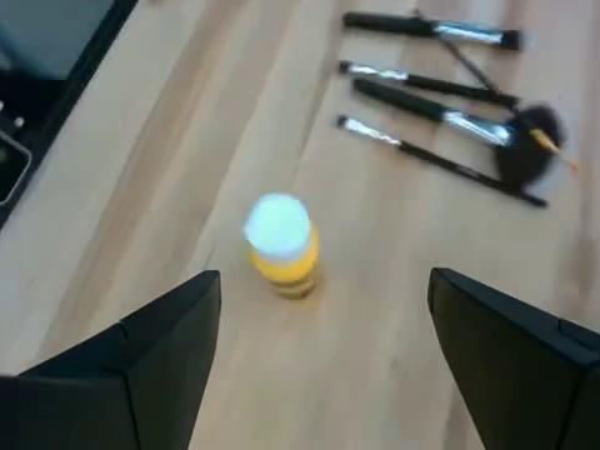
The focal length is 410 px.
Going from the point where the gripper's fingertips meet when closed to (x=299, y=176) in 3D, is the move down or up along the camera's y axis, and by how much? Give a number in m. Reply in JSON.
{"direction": "up", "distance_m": 0.052}

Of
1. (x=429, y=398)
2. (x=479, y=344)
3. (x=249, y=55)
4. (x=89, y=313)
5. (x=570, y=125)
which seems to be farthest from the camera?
(x=249, y=55)

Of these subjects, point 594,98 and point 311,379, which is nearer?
point 311,379

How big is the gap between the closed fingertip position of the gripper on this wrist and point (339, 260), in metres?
0.154

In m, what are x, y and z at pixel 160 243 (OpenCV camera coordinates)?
(-0.094, 0.012, 0.274)

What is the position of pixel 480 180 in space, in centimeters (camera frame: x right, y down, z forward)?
(12.1, -3.0, 27.4)

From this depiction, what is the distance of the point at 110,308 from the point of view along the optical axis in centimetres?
26.0

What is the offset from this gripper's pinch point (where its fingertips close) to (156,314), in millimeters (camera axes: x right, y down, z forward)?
(-37, -1, -31)

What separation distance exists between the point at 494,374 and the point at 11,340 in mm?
288

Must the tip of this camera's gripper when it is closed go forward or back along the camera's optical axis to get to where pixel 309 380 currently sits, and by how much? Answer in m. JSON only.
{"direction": "forward", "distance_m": 0.130}

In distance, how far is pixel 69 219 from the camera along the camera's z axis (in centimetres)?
28.4

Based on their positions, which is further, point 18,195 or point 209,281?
point 18,195

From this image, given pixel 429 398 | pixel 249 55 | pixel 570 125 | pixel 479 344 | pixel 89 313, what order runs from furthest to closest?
1. pixel 249 55
2. pixel 570 125
3. pixel 89 313
4. pixel 429 398
5. pixel 479 344

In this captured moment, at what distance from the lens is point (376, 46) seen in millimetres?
319

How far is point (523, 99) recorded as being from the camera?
0.967 ft

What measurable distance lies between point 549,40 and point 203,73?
268 mm

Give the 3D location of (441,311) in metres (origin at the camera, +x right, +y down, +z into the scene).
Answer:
(0.035, 0.021, 0.100)

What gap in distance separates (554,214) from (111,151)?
310mm

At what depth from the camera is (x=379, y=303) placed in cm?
25.2

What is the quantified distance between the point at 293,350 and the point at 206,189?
0.407 ft

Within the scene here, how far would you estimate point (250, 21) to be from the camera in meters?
0.336

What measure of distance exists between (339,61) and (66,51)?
8.92 inches

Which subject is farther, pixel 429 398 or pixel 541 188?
pixel 541 188

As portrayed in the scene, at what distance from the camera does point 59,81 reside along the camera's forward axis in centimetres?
32.3

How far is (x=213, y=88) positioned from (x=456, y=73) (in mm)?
185

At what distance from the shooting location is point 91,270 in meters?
0.270

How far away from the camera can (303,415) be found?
0.233 m
